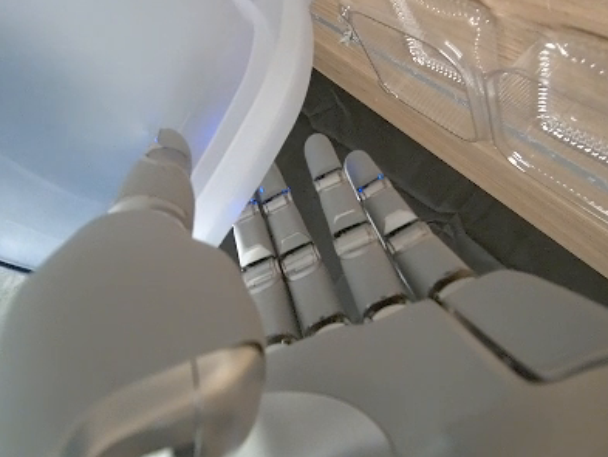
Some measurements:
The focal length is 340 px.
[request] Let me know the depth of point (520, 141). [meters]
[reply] 0.344 m
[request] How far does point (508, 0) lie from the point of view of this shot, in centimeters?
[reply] 23.7 cm
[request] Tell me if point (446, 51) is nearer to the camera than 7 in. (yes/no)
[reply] no
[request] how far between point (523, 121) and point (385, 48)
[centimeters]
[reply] 16.6 cm
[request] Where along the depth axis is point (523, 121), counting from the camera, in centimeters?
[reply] 31.9 cm
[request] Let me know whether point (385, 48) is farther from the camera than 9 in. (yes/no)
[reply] yes
